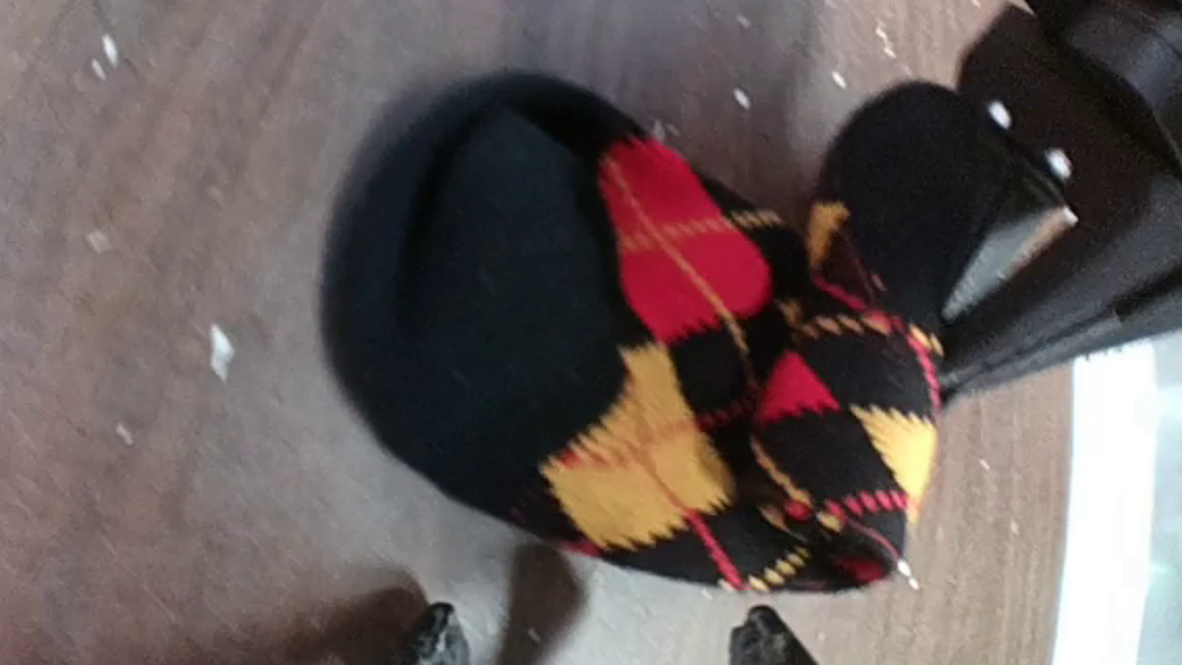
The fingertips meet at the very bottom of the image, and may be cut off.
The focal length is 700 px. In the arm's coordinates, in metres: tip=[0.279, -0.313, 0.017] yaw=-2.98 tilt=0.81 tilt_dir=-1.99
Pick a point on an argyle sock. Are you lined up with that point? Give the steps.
Argyle sock: pixel (672, 383)
Where the gripper would land, going straight down: (553, 619)
Gap right in the image ≈ 0.018 m
Gap up in the image ≈ 0.040 m
Image right, in the arm's axes = (cos(yaw), sin(yaw)) = (cos(-2.98), sin(-2.98)) = (-0.987, -0.161)
Image up, in the arm's axes = (-sin(yaw), cos(yaw)) = (0.161, -0.987)
Move = gap right · image right + gap up · image up = 0.018 · (-0.987, -0.161) + 0.040 · (0.161, -0.987) = (-0.011, -0.042) m
Target = tip + move = (0.279, -0.313) + (-0.011, -0.042) = (0.268, -0.355) m
Distance to move = √((-0.011)² + (-0.042)²) = 0.043 m
Lined up (within 0.02 m)? 0.043 ≥ 0.02, so no
